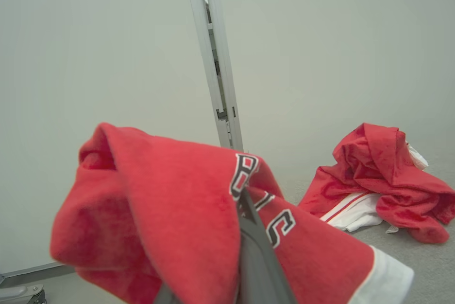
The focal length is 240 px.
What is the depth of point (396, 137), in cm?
31.3
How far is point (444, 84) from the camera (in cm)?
83.0
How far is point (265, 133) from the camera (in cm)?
81.7
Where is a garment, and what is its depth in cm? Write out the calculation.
Location: (375, 169)
Opposite edges: (377, 213), (397, 128)
Size in the image = sqrt((397 - 377)^2 + (213 - 128)^2) = 87 px
Actual size ≈ 11.9 cm
Distance from the camera = focal length * actual size / size in the image = 240 * 11.9 / 87 = 32.8 cm
